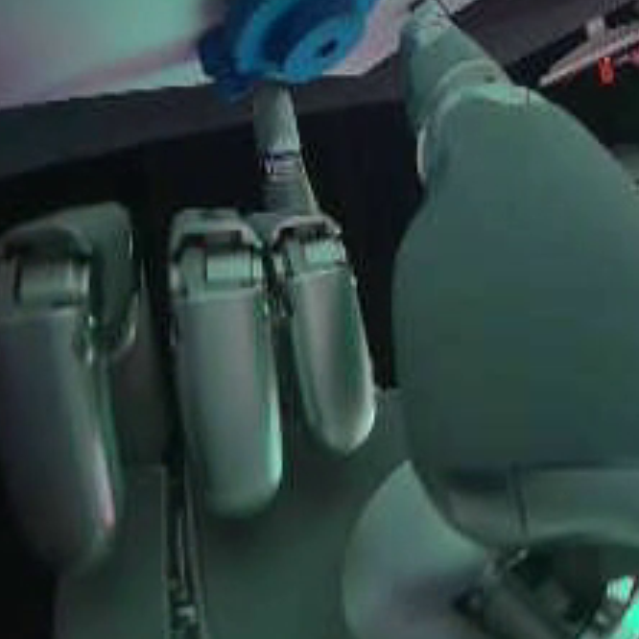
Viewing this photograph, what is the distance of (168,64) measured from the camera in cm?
14.1

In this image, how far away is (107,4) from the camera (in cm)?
8.9

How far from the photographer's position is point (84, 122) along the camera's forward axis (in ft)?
0.556

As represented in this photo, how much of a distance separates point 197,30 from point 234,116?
14.5 centimetres

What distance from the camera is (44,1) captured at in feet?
0.246

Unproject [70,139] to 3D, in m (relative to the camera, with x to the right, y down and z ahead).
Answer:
(-0.138, -0.067, 0.179)

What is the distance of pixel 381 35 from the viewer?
204 mm

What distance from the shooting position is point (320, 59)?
4.81 inches

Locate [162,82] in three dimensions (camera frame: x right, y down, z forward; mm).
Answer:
(-74, -80, 153)

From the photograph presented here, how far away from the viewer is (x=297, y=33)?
107mm

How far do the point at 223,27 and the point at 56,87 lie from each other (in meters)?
0.068

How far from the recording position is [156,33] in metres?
0.115

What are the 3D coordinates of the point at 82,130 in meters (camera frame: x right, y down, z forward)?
(-0.129, -0.070, 0.178)

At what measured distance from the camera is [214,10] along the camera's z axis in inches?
4.56
